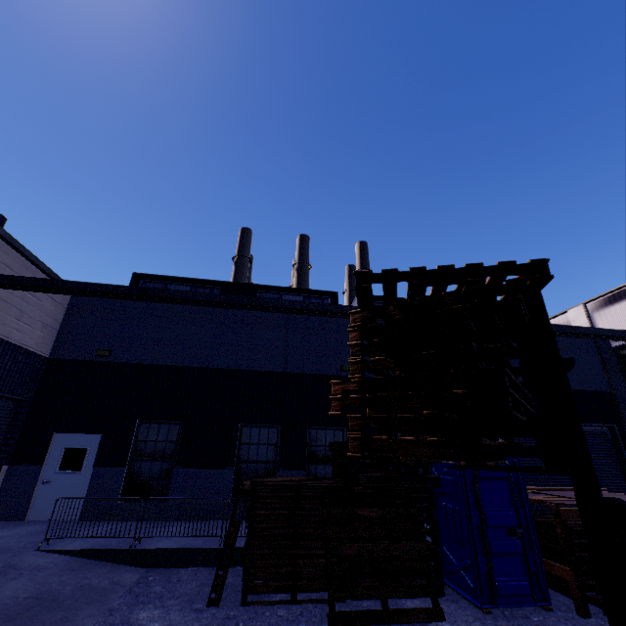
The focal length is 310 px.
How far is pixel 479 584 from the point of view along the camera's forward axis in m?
5.83

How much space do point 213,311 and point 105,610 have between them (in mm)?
9208

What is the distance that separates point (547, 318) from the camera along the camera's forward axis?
3.58m

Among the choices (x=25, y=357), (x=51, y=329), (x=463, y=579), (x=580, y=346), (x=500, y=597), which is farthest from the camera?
(x=580, y=346)

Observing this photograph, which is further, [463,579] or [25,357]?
[25,357]

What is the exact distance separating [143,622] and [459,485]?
242 inches

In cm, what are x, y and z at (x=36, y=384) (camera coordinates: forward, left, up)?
(1085, 958, -249)

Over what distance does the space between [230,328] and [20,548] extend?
8073mm

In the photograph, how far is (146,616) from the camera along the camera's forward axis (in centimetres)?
517

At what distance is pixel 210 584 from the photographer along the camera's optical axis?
6445 mm

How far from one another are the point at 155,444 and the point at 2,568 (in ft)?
16.2

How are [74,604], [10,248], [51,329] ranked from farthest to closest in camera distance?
[51,329], [10,248], [74,604]

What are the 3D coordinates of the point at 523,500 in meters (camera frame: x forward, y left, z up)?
(6.49, -4.37, -3.88)

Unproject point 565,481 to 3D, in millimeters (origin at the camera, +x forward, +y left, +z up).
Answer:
(12688, -10249, -6839)

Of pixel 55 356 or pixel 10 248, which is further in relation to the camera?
pixel 55 356

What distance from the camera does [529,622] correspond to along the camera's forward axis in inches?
209

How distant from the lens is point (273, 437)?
455 inches

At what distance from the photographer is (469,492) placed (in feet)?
20.9

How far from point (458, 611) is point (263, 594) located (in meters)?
3.60

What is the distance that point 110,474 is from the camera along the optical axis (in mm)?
10234

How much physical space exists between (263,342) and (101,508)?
24.2 ft

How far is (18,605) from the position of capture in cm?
499

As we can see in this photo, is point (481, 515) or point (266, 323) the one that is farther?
point (266, 323)
